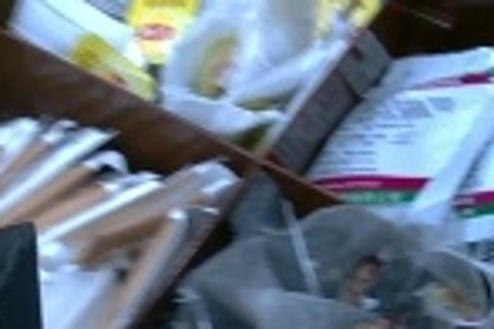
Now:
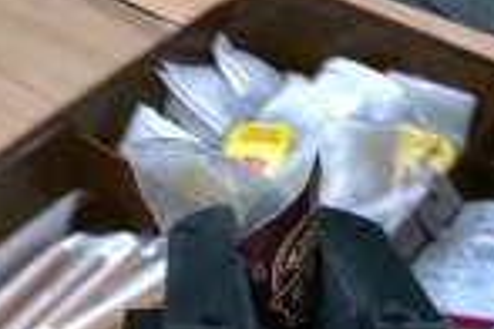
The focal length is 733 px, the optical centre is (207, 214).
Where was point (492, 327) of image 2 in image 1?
[420, 185]
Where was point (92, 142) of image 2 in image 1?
out of view
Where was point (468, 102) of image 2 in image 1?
out of view
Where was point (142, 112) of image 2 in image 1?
out of view
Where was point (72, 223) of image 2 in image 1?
out of view
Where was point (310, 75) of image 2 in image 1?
out of view
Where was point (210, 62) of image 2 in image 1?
out of view
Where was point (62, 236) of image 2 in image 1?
out of view
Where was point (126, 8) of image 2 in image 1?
out of view
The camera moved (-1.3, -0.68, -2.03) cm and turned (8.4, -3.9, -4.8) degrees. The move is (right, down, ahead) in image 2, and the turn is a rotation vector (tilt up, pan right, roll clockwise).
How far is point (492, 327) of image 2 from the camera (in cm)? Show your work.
Same point in image 1: (420, 185)
Lens distortion: small
With the camera's turn undone = (420, 185) rotated by (-8.4, 3.9, 4.8) degrees = (474, 314)
Shift in x = 474 - 492 = -18 px
Pixels from centre = 474 - 207 = 267 px
Depth = (focal length * move right - pixels from centre * move ahead) / shift = (733 * (-1.3) - 267 * (-2.03)) / (-18) = (-952.9 - (-542.01)) / (-18) = -410.89 / (-18) = 22.8 cm
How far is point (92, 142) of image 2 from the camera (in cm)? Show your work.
Same point in image 1: out of view, so can't triangulate
Estimated depth ≈ 27.9 cm
